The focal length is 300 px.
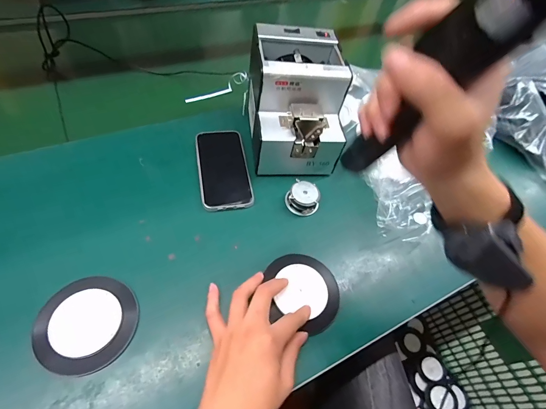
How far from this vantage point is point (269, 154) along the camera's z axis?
17.88 inches

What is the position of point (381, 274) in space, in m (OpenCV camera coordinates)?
(0.148, 0.095, 0.411)

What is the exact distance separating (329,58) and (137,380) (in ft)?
1.617

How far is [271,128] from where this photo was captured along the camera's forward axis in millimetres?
426

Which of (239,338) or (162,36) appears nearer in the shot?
(239,338)

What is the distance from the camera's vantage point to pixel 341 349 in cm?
35.6

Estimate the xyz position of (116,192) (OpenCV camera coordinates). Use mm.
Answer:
(-219, -17, 423)

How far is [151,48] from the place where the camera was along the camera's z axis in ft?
2.819

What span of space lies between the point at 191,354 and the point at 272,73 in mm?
351

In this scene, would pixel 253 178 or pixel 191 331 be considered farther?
pixel 253 178

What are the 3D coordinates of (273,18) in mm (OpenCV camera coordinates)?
(2, -568, 923)

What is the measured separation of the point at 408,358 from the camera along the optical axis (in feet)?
3.375

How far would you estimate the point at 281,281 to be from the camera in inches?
14.64

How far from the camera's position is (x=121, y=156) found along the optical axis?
46.1 centimetres

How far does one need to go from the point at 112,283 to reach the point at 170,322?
0.082 meters

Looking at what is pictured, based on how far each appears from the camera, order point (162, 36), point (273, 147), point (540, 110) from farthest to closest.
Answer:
point (162, 36) > point (540, 110) > point (273, 147)

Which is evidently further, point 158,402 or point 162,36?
point 162,36

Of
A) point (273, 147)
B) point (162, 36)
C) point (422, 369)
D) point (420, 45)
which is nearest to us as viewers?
point (420, 45)

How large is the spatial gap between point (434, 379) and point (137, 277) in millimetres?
1052

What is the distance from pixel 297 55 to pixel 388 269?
1.095 feet

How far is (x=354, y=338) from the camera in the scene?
1.199 ft

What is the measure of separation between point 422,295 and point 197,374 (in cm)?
29.6

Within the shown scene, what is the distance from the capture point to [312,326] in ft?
1.178
